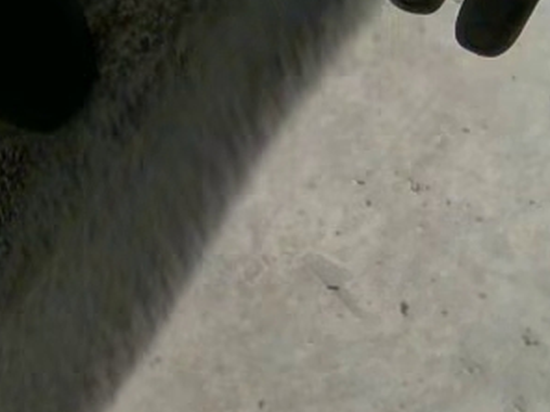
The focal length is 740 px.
Query: What is the distance between the camera and point (506, 336) (millimetres)?
Result: 660 millimetres
Query: How much distance separates the camera from point (445, 186) (millimetres)?
Result: 691 millimetres
Query: i need the depth for point (320, 362)
[millimetres]
Result: 651 millimetres
Query: Camera distance of point (268, 394) (millimetres)?
Result: 644 millimetres
Query: Please report the distance between the lens and point (424, 195). [millimetres]
Result: 688 millimetres
Query: what's the real distance point (435, 160) to point (218, 399)
[millimetres]
Result: 295 millimetres
Query: How far does point (435, 160) lie from the point of view of this shot (millimetres)?
Result: 696 millimetres
Query: how far is point (268, 394) from point (424, 195) in real life
[millimetres]
Result: 229 millimetres
